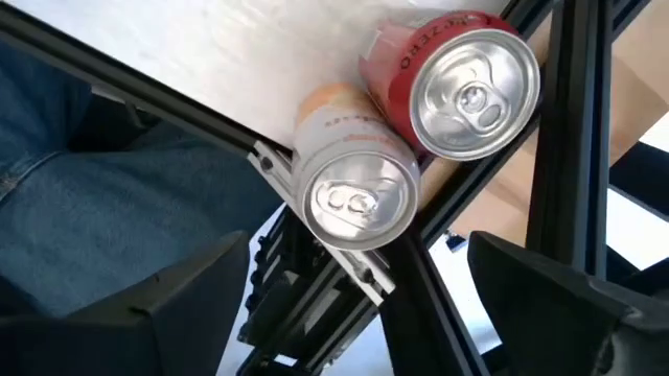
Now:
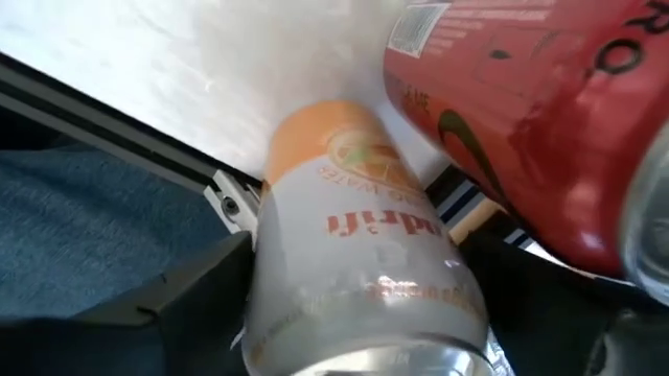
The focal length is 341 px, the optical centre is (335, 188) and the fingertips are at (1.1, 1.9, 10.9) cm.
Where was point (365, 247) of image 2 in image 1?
[343, 131]
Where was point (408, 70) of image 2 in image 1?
[365, 66]
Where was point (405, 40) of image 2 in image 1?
[364, 51]
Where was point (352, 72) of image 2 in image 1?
[345, 68]
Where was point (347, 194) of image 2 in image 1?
[336, 113]
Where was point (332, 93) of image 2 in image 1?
[332, 82]
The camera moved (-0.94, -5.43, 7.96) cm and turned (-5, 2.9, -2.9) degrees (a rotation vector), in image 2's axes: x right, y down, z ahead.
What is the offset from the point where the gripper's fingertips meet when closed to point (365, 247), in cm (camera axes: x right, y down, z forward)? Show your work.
In image 1: (343, 131)
Lens distortion: small
Without the rotation = (343, 131) rotated by (5, -2.9, 2.9) degrees = (329, 100)
Parallax in y = 100 − 247 = -147 px
Pixels from centre = 100 − 188 = -88 px
Depth = (focal length × move down − pixels from centre × move ahead) / parallax = (341 × (-5.43) − (-88) × 7.96) / (-147) = (-1851.63 − (-700.48)) / (-147) = -1151.15 / (-147) = 7.8 cm
Right of the camera = (x − centre x) × depth / focal length = (365 − 335) × 7.8 / 341 = 0.7 cm
Down from the camera = (y − centre y) × depth / focal length = (247 − 188) × 7.8 / 341 = 1.3 cm
From the fingertips = (right, down, depth) − fingertips = (0.7, 1.3, 7.8) − (1.1, 1.9, 10.9) = (-0.4, -0.6, -3.1) cm
Between the fingers? maybe
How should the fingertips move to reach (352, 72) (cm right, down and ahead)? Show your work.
In image 1: (345, 68)
Lens distortion: small
Without the rotation = (345, 68) rotated by (5, -2.9, 2.9) degrees = (335, 34)
Parallax in y = 34 − 72 = -38 px
Pixels from centre = 34 − 188 = -154 px
Depth = (focal length × move down − pixels from centre × move ahead) / parallax = (341 × (-5.43) − (-154) × 7.96) / (-38) = (-1851.63 − (-1225.84)) / (-38) = -625.79 / (-38) = 16.5 cm
Right of the camera = (x − centre x) × depth / focal length = (352 − 335) × 16.5 / 341 = 0.8 cm
Down from the camera = (y − centre y) × depth / focal length = (72 − 188) × 16.5 / 341 = -5.6 cm
From the fingertips = (right, down, depth) − fingertips = (0.8, -5.6, 16.5) − (1.1, 1.9, 10.9) = (-0.3, -7.5, 5.6) cm
Between the fingers? no
